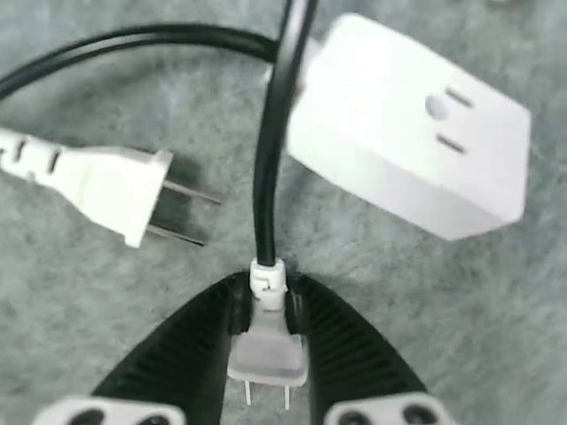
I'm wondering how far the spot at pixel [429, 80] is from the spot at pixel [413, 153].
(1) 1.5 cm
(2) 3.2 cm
1
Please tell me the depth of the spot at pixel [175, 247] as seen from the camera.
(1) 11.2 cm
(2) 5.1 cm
1
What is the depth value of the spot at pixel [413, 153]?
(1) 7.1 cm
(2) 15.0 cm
1
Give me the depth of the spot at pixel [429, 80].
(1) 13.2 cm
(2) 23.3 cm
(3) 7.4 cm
3
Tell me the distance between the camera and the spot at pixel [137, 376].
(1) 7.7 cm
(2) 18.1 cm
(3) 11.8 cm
1
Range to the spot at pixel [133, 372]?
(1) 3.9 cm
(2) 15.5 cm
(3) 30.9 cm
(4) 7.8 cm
4
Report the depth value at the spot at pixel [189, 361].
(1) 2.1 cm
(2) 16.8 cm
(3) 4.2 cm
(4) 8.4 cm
4
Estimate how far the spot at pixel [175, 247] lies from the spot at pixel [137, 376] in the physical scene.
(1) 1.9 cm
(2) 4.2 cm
2
